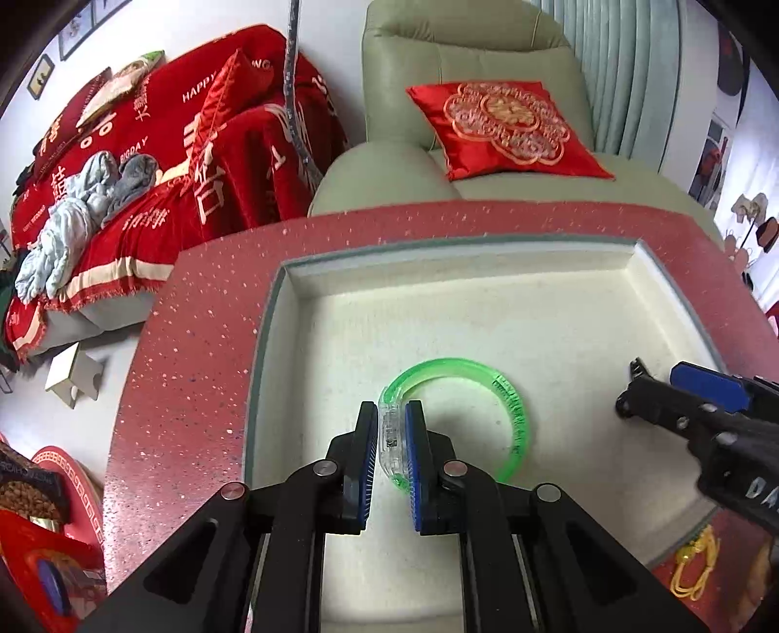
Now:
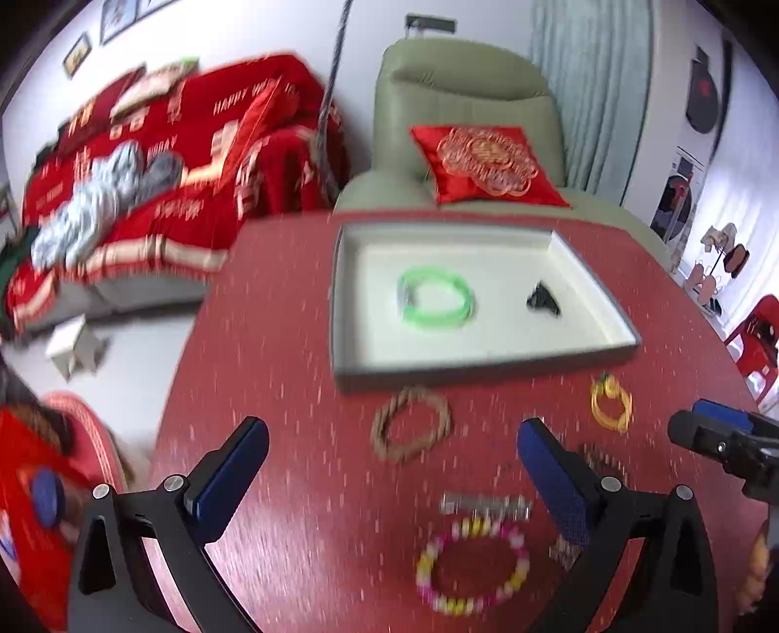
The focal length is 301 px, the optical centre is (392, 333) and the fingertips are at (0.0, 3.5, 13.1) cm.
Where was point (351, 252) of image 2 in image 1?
[307, 301]
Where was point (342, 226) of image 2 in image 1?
[282, 265]
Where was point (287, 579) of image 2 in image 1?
out of view
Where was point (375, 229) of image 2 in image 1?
[339, 264]
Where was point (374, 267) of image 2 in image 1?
[347, 322]
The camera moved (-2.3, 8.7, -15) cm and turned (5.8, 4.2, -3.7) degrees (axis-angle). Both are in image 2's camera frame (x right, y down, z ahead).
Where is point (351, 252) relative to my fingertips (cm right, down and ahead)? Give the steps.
Same point in image 1: (307, 301)
Lens distortion: small
Corrected for the turn = (307, 301) rotated by (-5.8, -4.2, 3.7) degrees = (285, 325)
Shift in y = 325 - 252 = 73 px
Pixels from centre = 325 - 333 = -8 px
Depth = (focal length * move down - pixels from centre * move ahead) / shift = (301 * 8.7 - (-8) * (-15)) / 73 = (2618.7 - 120) / 73 = 2498.7 / 73 = 34.2 cm
Right of the camera ≈ -4.8 cm
Down from the camera ≈ -9.4 cm
Offset = (right, down, depth) - fingertips = (-4.8, -9.4, 34.2) - (0.0, 3.5, 13.1) = (-4.8, -12.9, 21.1) cm
Between the fingers? no
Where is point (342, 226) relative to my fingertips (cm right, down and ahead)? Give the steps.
Same point in image 1: (282, 265)
Lens distortion: small
Corrected for the turn = (282, 265) rotated by (-5.8, -4.2, 3.7) degrees = (262, 287)
Shift in x = 262 - 342 = -80 px
Pixels from centre = 262 - 392 = -130 px
Depth = (focal length * move right - pixels from centre * move ahead) / shift = (301 * (-2.3) - (-130) * (-15)) / (-80) = (-692.3 - 1950) / (-80) = -2642.3 / (-80) = 33.0 cm
Right of the camera ≈ -5.8 cm
Down from the camera ≈ -12.4 cm
Offset = (right, down, depth) - fingertips = (-5.8, -12.4, 33.0) - (0.0, 3.5, 13.1) = (-5.8, -15.9, 19.9) cm
Between the fingers? no
